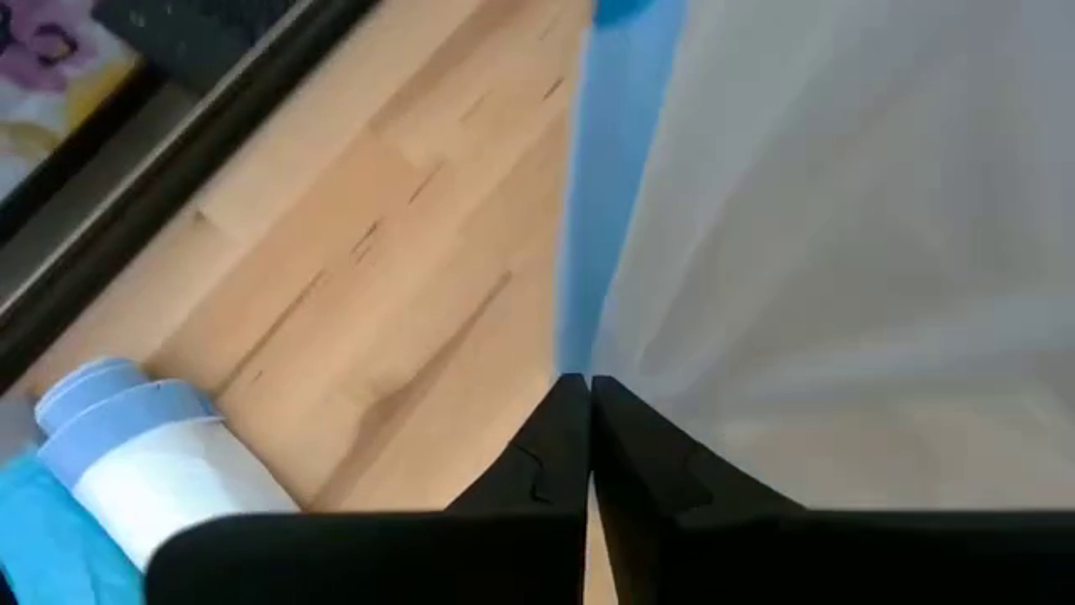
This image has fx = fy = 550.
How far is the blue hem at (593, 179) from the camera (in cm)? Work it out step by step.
Physical size: about 4.0 cm
Opposite edges: (567, 173), (639, 191)
Apparent size = sqrt((639 - 567)^2 + (191 - 173)^2) = 74 px
Depth = focal length * physical size / apparent size = 550 * 4.0 / 74 = 29.7 cm
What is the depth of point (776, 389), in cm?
26.6
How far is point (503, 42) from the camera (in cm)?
32.2
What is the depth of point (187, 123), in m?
0.317
